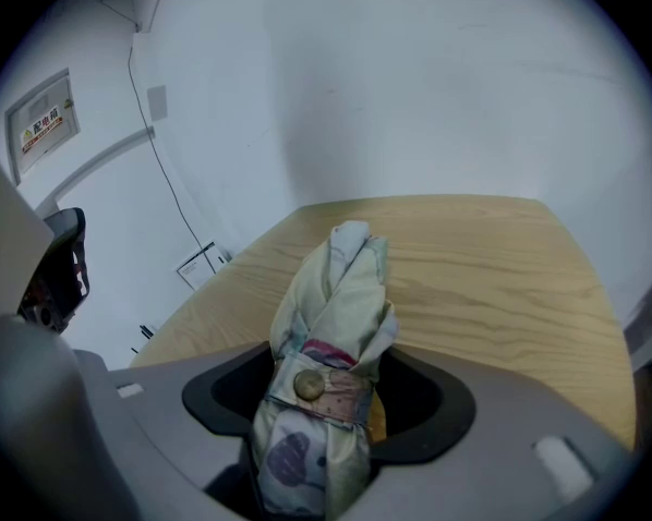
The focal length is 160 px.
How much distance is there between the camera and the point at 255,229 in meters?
0.749

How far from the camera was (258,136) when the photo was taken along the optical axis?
0.404 meters

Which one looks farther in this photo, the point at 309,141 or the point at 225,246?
the point at 225,246

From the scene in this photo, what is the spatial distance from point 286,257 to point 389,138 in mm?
296

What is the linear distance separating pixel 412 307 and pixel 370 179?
0.301m

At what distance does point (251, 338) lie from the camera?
16.7cm

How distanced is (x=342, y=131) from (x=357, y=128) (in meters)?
0.033

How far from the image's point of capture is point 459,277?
0.447 feet

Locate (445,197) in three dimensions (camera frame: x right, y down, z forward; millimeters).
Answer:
(220, -116, 256)

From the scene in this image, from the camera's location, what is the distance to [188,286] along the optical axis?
0.855 metres

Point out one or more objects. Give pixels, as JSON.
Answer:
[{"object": "folded pale cream umbrella", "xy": [328, 360]}]

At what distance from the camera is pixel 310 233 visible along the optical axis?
326 millimetres

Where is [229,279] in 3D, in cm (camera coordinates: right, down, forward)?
(-18.9, 3.7, 29.2)

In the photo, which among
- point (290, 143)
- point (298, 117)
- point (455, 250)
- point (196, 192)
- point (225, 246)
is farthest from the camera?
point (225, 246)

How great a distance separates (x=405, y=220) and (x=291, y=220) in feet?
0.953

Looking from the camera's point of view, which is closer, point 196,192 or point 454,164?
point 454,164

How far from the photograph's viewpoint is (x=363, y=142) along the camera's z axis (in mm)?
290

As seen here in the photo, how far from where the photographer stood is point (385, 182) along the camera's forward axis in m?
0.323
